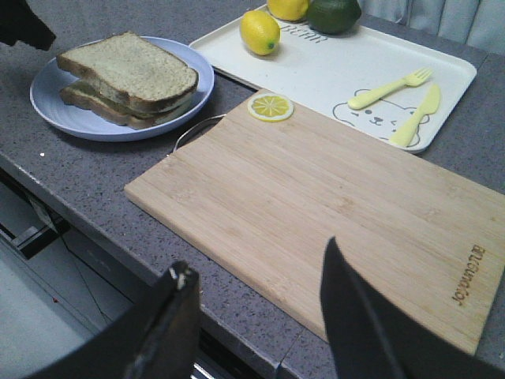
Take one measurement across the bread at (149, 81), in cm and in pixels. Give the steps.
Physical size ~ 14.9 cm
Opposite edges: (83, 45), (186, 101)
Size in pixels = sqrt((186 - 83)**2 + (101 - 45)**2) = 117 px
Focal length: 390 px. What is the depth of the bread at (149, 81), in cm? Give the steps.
Distance from the camera = focal length * physical size / size in pixels = 390 * 14.9 / 117 = 49.7 cm
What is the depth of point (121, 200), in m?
0.398
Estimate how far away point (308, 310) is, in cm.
30.6
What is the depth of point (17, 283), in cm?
125.0
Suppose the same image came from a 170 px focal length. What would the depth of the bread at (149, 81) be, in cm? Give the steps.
Distance from the camera = focal length * physical size / size in pixels = 170 * 14.9 / 117 = 21.6 cm
